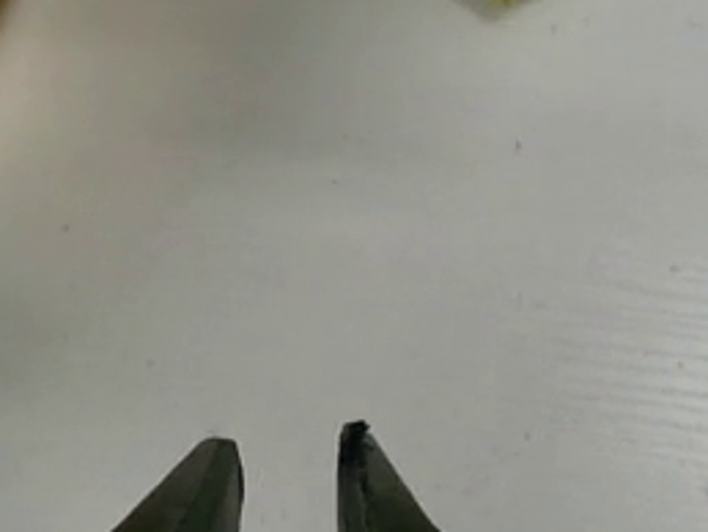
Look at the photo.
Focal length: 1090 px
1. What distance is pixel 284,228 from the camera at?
35.6 cm
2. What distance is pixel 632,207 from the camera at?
32.4 cm
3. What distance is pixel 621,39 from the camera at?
34.9 cm
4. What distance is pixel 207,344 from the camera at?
34.7 cm
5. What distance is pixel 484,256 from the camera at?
33.1 cm
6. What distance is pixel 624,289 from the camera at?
31.4 cm
